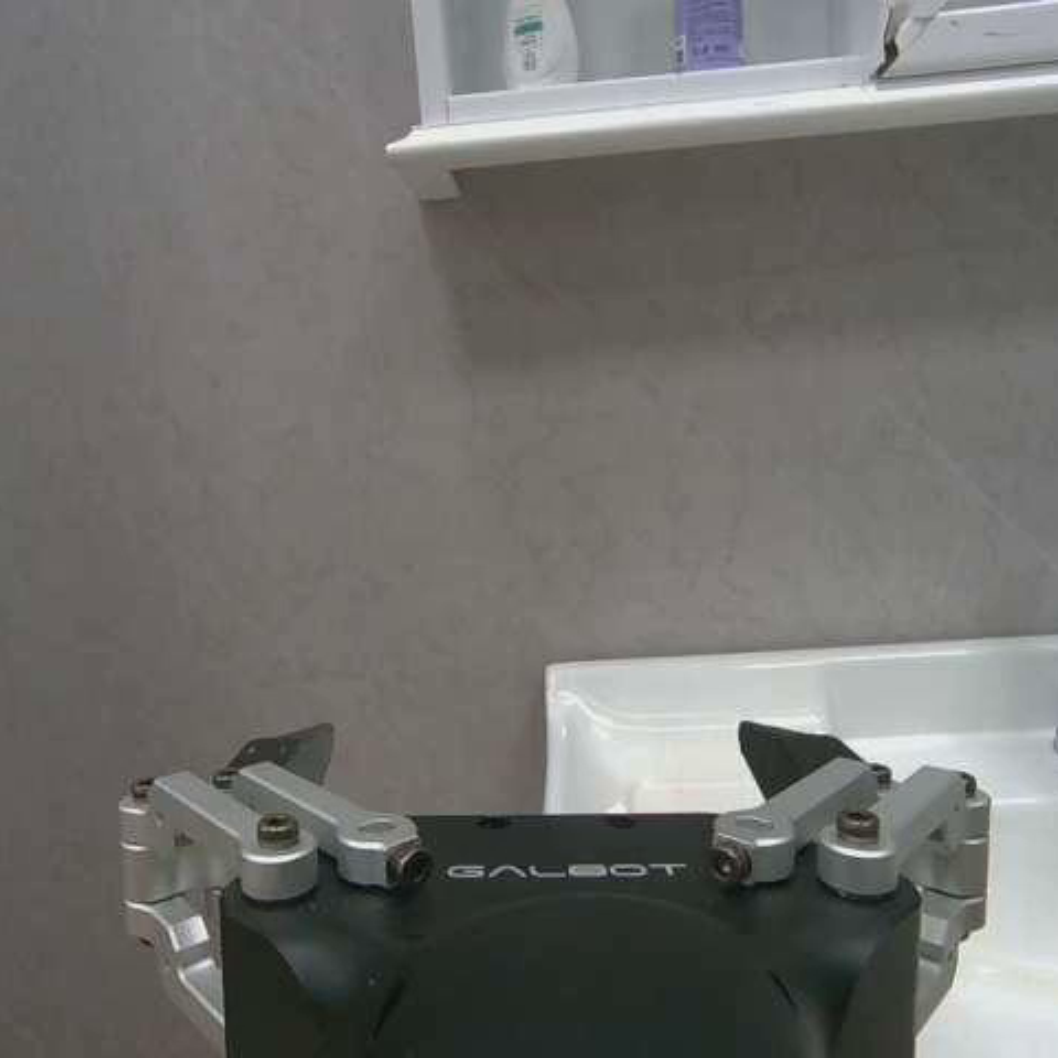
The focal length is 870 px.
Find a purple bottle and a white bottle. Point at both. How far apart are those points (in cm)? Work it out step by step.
Purple bottle: pixel (702, 42), depth ≈ 53.6 cm
White bottle: pixel (541, 34), depth ≈ 53.6 cm
Gap across the image ≈ 10.0 cm
Depth gap = 53.6 - 53.6 = 0.0 cm
Total distance = sqrt(gap across the image^2 + depth gap^2) = sqrt(10.0^2 + 0.0^2) = 10.0 cm
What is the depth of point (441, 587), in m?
0.704
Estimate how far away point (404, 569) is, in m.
0.702
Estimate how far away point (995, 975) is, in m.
0.564
